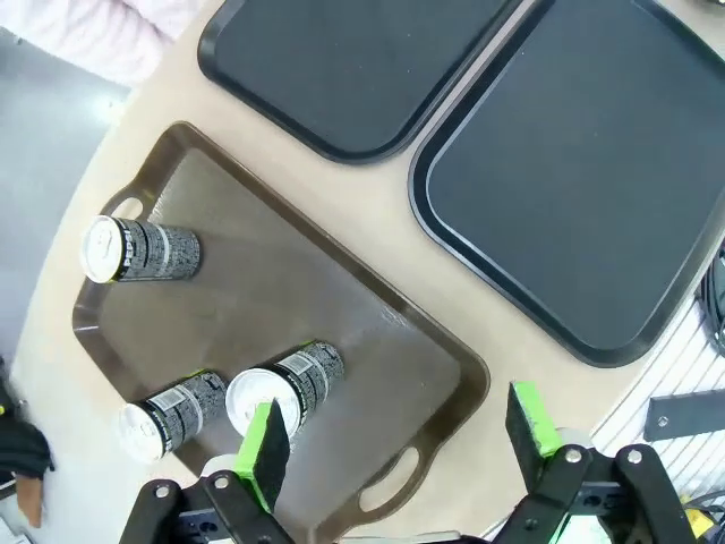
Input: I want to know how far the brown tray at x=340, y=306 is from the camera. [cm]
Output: 35.4 centimeters
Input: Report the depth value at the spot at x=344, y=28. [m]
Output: 0.339 meters
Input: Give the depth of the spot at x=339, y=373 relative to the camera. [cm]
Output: 34.9 centimeters
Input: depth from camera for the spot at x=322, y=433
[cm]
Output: 36.5 centimeters
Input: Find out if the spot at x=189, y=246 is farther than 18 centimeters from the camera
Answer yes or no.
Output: Yes
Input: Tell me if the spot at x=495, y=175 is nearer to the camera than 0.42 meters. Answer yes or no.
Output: Yes
